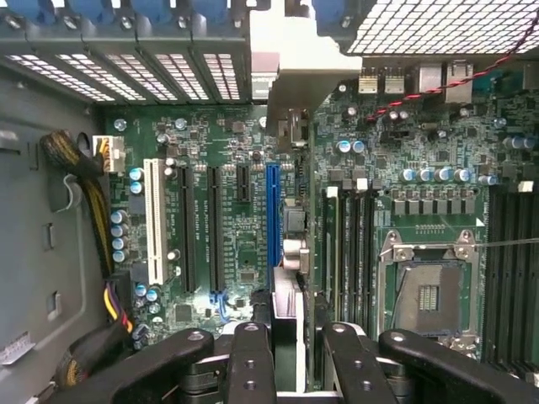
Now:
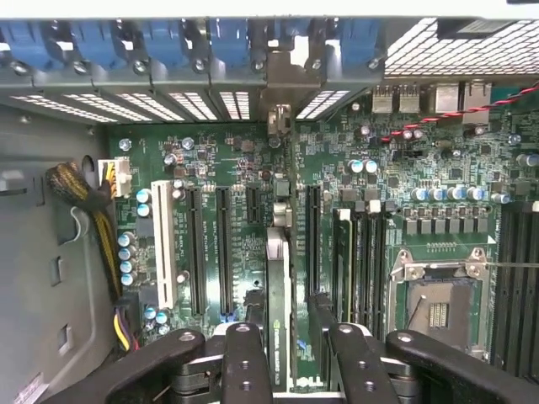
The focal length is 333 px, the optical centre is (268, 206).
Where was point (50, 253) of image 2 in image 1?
[43, 219]
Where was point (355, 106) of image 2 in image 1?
[342, 87]
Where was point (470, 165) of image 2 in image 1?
[457, 147]
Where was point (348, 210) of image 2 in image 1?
[335, 188]
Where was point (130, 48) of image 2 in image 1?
[118, 6]
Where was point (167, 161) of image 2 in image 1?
[160, 139]
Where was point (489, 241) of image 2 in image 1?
[478, 224]
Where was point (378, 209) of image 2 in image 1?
[365, 187]
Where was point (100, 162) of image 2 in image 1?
[95, 137]
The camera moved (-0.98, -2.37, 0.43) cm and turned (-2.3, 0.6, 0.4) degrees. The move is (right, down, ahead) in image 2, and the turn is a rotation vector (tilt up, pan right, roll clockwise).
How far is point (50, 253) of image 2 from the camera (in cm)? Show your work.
Match in image 1: (43, 219)
Lens distortion: small
Corrected for the turn = (43, 219) rotated by (2.3, -0.6, -0.4) degrees = (38, 207)
Parallax in y = 207 − 253 = -46 px
Pixels from centre = 207 − 206 = 1 px
Depth = (focal length × move down − pixels from centre × move ahead) / parallax = (333 × (-2.37) − 1 × 0.43) / (-46) = (-789.21 − 0.43) / (-46) = -789.64 / (-46) = 17.2 cm
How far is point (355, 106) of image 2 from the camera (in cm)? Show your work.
Match in image 1: (342, 87)
Lens distortion: small
Corrected for the turn = (342, 87) rotated by (2.3, -0.6, -0.4) degrees = (339, 71)
Parallax in y = 71 − 106 = -35 px
Pixels from centre = 71 − 206 = -135 px
Depth = (focal length × move down − pixels from centre × move ahead) / parallax = (333 × (-2.37) − (-135) × 0.43) / (-35) = (-789.21 − (-58.05)) / (-35) = -731.16 / (-35) = 20.9 cm
